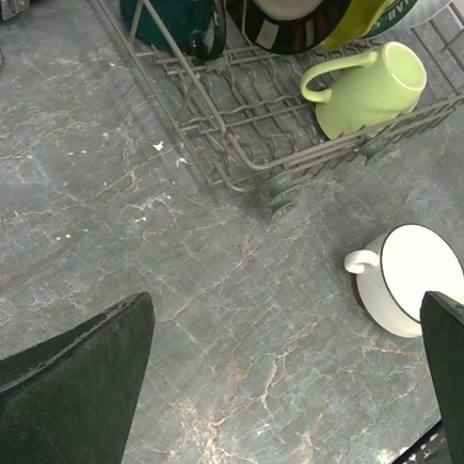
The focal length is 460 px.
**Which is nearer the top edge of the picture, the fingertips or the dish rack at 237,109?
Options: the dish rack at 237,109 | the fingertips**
the dish rack at 237,109

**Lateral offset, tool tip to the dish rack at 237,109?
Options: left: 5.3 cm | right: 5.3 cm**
left: 5.3 cm

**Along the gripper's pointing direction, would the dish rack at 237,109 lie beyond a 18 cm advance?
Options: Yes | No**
Yes

